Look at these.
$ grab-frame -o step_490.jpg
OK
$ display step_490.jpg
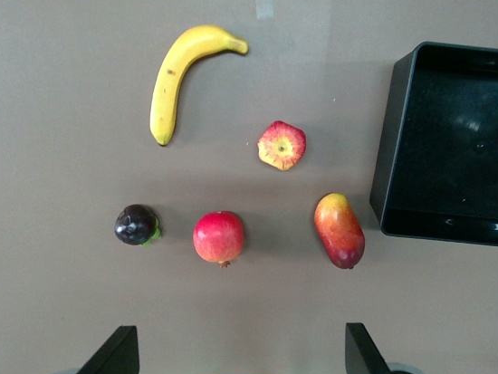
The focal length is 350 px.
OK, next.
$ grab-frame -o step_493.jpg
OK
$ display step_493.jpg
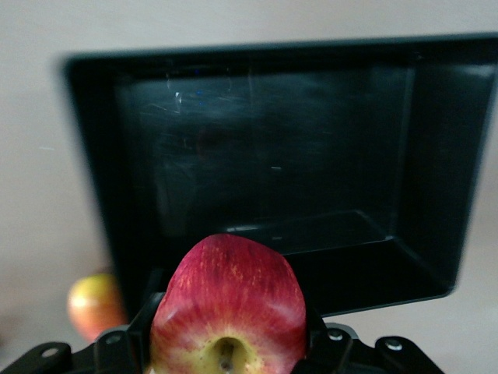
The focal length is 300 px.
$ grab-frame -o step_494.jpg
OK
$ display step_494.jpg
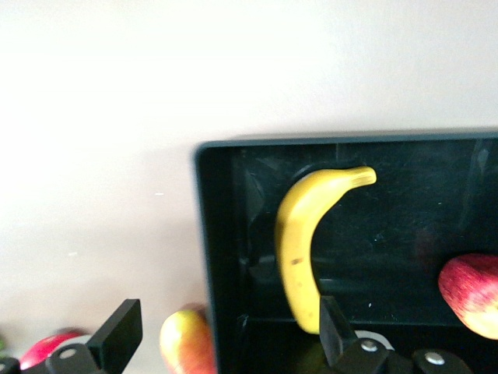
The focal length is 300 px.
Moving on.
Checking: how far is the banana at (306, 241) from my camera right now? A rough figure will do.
That's 294 millimetres.
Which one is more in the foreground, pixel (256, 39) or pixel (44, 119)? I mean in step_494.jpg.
The nearer one is pixel (256, 39).
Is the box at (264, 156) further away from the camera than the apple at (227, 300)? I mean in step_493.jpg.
Yes.
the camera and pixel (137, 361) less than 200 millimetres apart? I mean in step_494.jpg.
No.
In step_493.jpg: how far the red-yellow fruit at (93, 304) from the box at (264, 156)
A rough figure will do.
Somewhere around 235 millimetres.
